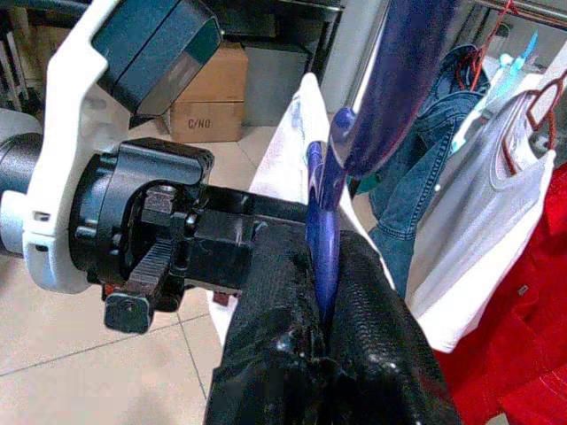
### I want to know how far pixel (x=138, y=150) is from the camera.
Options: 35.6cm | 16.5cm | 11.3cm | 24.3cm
11.3cm

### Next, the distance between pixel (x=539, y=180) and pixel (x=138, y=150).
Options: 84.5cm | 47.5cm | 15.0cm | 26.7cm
47.5cm

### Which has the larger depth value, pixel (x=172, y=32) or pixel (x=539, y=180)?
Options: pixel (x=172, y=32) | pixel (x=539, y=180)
pixel (x=539, y=180)

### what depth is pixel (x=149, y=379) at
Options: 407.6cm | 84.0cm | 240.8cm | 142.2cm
84.0cm

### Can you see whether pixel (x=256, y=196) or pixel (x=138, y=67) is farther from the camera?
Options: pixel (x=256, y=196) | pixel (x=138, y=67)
pixel (x=256, y=196)

